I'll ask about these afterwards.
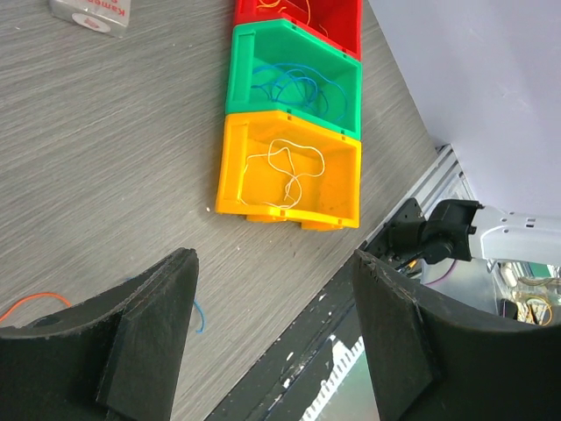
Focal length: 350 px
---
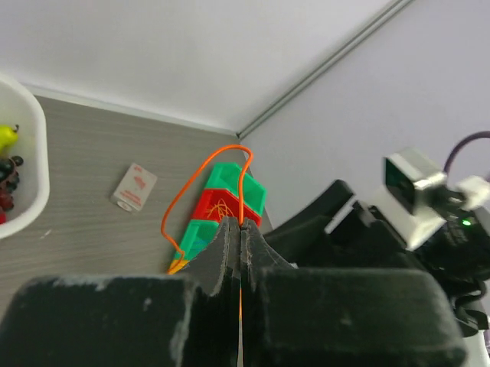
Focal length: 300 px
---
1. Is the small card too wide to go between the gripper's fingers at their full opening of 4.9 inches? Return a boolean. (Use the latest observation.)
false
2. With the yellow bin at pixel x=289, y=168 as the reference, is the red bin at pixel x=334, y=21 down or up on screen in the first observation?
up
